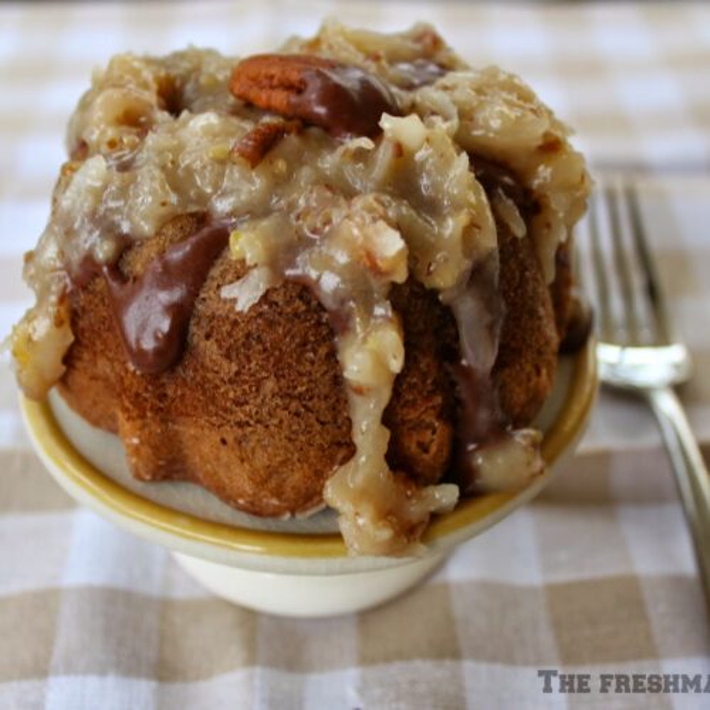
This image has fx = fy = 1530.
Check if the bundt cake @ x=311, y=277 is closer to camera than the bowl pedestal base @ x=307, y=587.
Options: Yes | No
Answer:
Yes
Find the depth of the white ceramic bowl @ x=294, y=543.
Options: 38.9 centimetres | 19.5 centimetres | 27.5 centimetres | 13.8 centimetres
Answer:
27.5 centimetres
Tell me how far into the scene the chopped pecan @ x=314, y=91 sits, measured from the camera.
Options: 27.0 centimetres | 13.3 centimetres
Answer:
27.0 centimetres
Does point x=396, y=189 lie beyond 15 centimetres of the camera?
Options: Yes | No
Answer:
Yes
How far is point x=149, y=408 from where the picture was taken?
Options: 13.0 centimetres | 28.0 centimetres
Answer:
28.0 centimetres
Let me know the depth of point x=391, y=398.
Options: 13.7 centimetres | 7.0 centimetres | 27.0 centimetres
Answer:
27.0 centimetres
